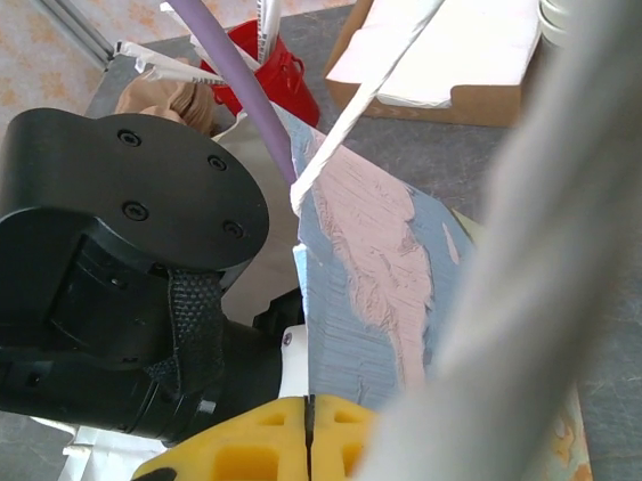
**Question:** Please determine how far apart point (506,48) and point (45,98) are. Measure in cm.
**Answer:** 77.1 centimeters

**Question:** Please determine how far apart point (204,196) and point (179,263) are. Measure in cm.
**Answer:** 2.6 centimeters

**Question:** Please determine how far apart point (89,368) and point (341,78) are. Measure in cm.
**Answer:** 41.0 centimeters

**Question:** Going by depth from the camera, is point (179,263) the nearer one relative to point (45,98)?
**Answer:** yep

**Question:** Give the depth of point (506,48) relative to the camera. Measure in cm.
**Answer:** 42.0 centimeters

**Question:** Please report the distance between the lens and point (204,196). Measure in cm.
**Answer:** 12.6 centimeters

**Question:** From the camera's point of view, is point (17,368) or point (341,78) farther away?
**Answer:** point (341,78)

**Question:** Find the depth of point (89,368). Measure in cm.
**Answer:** 15.0 centimeters

